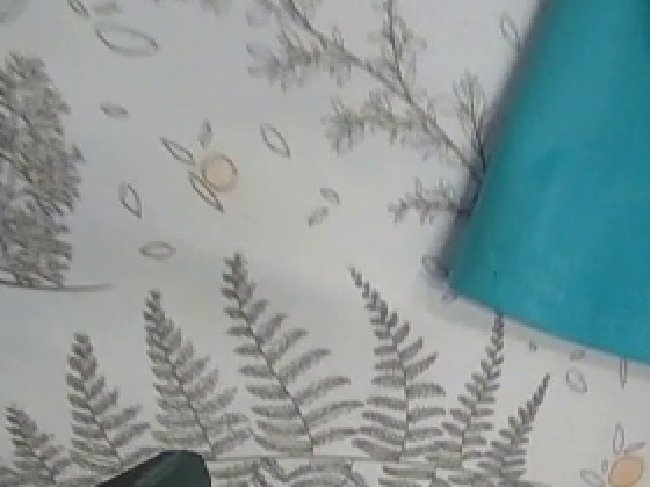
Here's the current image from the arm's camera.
| depth to the spot at <154, 45> | 196 millimeters |
| depth to the spot at <423, 12> | 212 millimeters |
| the spot at <15, 284> to the spot at <298, 149> straight line | 65 millimeters |
